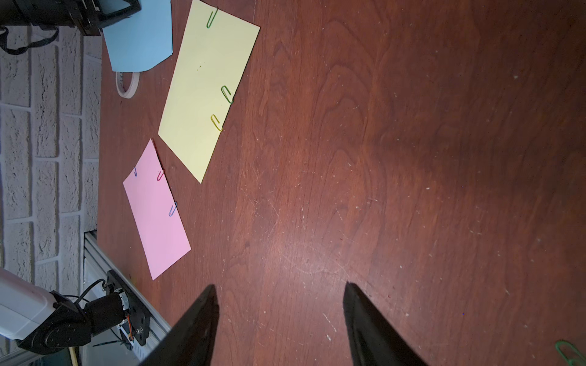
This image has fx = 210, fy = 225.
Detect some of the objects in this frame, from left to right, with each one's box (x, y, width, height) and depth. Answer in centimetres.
blue paper: [103, 0, 69, 72], 38.7 cm
white tape roll: [115, 72, 25, 27], 41.3 cm
pink paper: [123, 140, 68, 140], 36.6 cm
yellow paper: [158, 0, 101, 183], 28.0 cm

